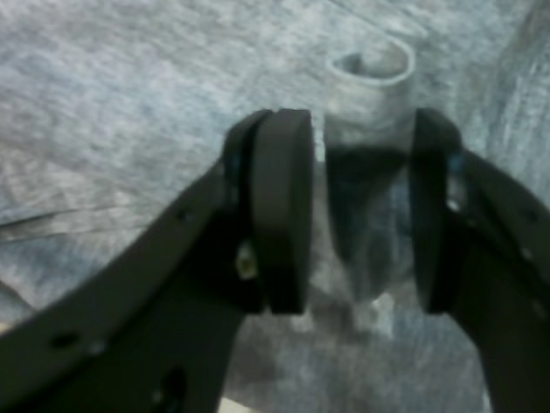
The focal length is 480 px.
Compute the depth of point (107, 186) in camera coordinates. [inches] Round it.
About 6 inches from the camera.

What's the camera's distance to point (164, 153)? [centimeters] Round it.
Maybe 16 centimeters.

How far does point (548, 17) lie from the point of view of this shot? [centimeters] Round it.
Its depth is about 13 centimeters.

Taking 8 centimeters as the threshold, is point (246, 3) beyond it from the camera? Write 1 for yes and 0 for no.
1

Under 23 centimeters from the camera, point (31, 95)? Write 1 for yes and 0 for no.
1

